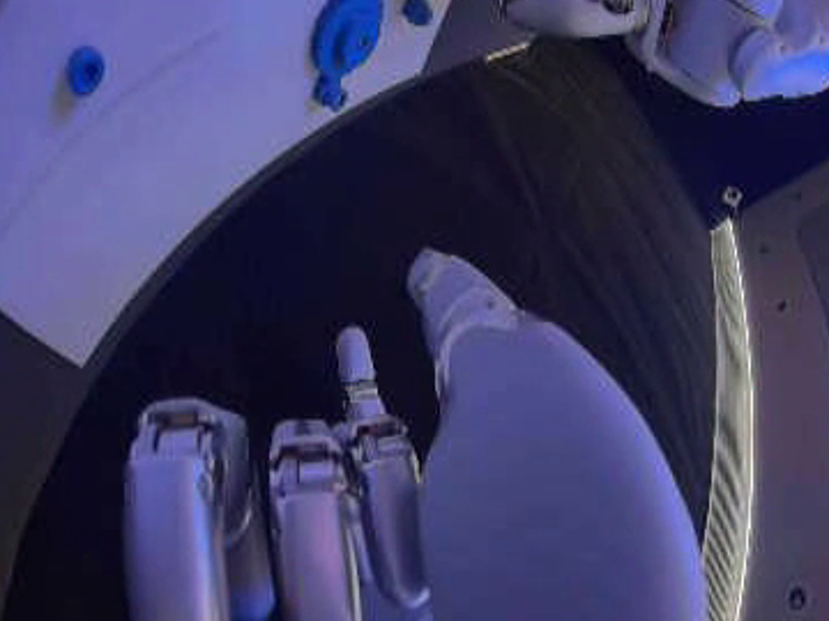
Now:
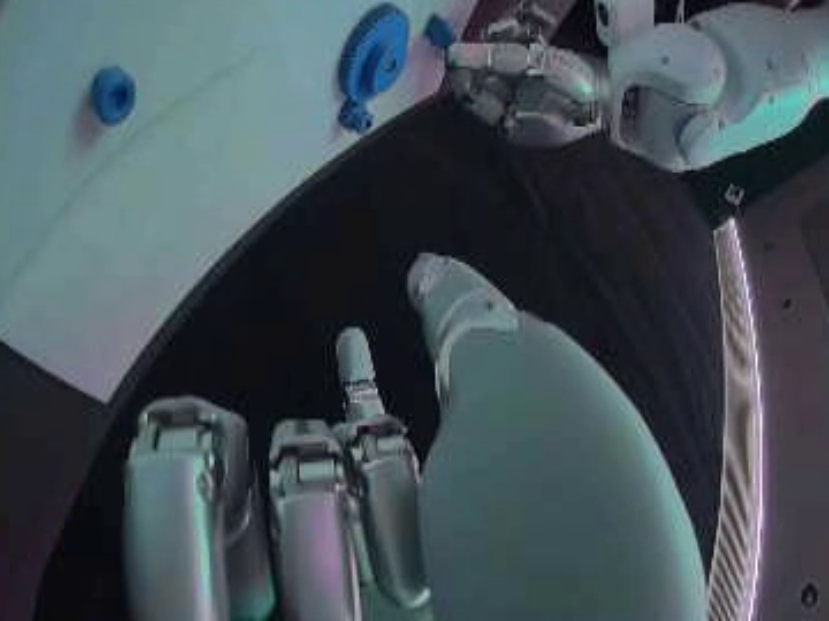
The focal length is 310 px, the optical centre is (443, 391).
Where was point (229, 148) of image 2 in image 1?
[201, 120]
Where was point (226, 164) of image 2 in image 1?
[199, 136]
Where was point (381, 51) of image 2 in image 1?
[354, 28]
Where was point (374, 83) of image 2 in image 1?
[348, 61]
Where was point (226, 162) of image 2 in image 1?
[199, 134]
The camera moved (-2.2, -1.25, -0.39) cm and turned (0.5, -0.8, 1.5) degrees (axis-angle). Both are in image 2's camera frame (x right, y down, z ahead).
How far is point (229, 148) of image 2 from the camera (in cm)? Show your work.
Match in image 1: (201, 120)
Lens distortion: too large to triangulate
Depth ≈ 12.2 cm
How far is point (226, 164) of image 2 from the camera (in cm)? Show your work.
Match in image 1: (199, 136)
Lens distortion: too large to triangulate
Depth ≈ 12.8 cm
